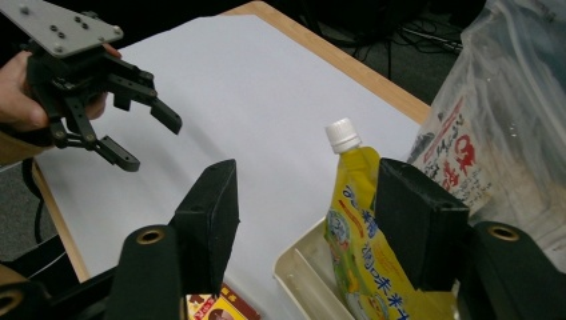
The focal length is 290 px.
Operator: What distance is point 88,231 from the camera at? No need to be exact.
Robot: About 14 inches
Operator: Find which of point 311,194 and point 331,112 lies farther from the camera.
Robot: Point 331,112
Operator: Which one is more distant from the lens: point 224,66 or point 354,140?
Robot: Point 224,66
